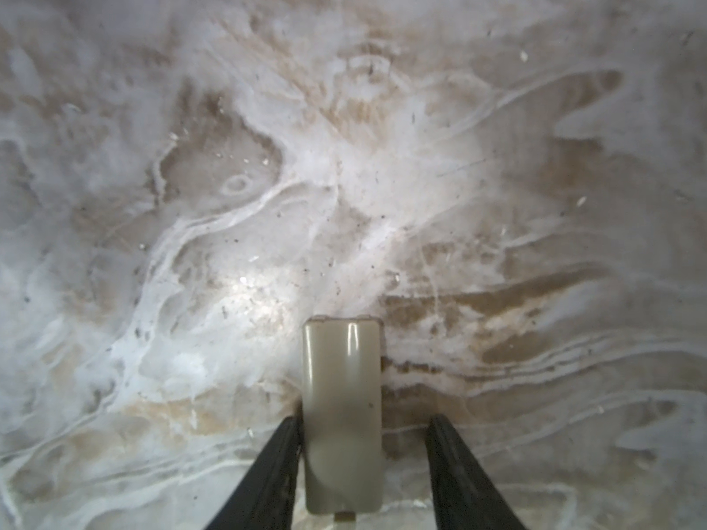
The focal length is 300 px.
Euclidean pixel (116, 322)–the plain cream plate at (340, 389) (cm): 7.4
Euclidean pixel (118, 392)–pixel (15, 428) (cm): 4.0
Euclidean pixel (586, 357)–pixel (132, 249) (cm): 14.2
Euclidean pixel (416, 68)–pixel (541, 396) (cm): 9.9
